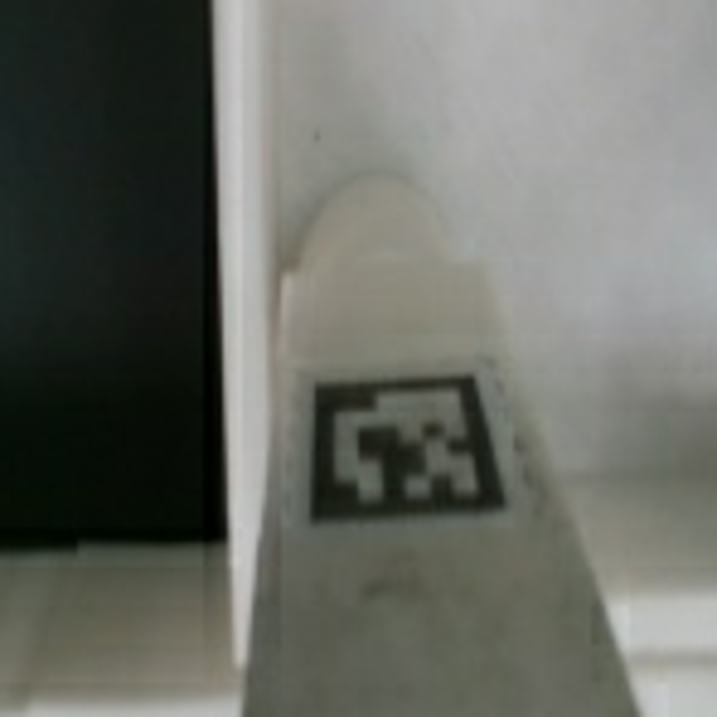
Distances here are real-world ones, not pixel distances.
Pixel (31, 293) and pixel (695, 341) are 126 mm apart.
Pixel (26, 230) lies at roughly 139 mm from the camera.
The depth of pixel (486, 2) is 134 mm.
The camera sees pixel (477, 16) at a depth of 134 mm.
In this image, the depth of pixel (55, 520) is roughly 151 mm.
Pixel (695, 341) lies at roughly 150 mm from the camera.
Pixel (31, 293) has a depth from the camera of 141 mm.
